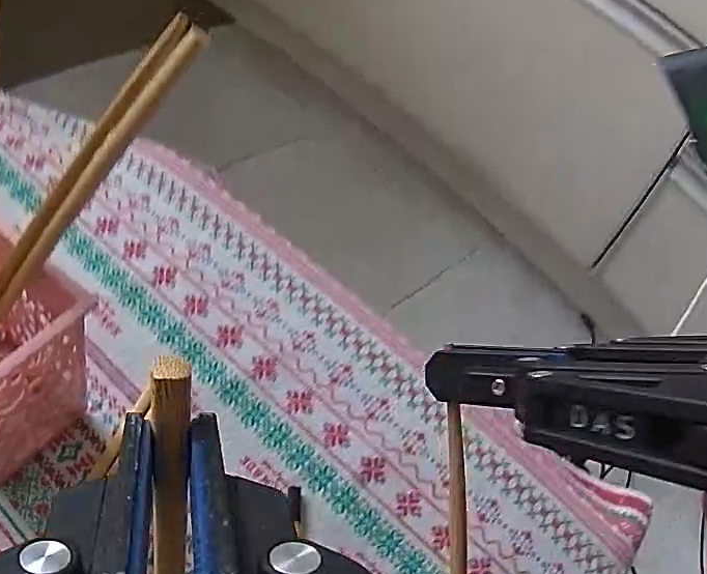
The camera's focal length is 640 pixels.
distance camera to the spot at (545, 163) - 30.5 inches
camera distance difference the spot at (663, 550) vs the spot at (132, 498) - 23.8 inches
the spot at (630, 2) depth estimate - 23.5 inches
the spot at (404, 176) depth value - 37.0 inches
foreground pick, the spot at (510, 98) vs the spot at (216, 299) - the spot at (216, 299)
the spot at (510, 98)–the spot at (404, 176) distance - 8.8 inches
